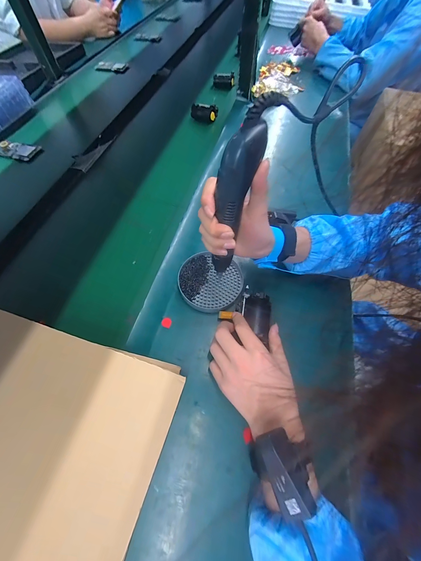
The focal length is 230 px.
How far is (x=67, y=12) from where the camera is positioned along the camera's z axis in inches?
46.86

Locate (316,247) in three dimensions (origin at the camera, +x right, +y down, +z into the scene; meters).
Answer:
(0.168, -0.052, 0.357)

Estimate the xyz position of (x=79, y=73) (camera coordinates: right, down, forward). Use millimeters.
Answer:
(-513, -809, 884)

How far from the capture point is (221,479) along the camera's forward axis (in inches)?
11.48

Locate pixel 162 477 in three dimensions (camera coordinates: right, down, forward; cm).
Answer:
(-6.1, 25.3, 29.0)

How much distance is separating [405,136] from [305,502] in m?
0.933

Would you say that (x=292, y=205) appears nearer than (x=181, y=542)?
No

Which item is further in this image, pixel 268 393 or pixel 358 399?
pixel 358 399

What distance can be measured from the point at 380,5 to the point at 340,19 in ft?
0.523

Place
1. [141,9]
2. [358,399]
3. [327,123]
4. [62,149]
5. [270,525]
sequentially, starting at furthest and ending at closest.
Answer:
1. [141,9]
2. [62,149]
3. [327,123]
4. [358,399]
5. [270,525]

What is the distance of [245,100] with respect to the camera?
721 mm

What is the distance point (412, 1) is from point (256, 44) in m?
0.457

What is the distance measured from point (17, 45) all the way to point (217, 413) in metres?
1.619

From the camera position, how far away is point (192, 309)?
0.396 metres

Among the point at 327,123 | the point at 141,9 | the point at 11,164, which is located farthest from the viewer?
the point at 141,9

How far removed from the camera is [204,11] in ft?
5.411

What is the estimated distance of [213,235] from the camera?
0.943ft

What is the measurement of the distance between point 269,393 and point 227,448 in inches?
4.12

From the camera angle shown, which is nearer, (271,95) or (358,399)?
(271,95)

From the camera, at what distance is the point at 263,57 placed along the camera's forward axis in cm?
88.7

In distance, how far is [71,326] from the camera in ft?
1.243

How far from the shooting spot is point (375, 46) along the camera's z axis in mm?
699

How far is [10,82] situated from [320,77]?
38.94 inches
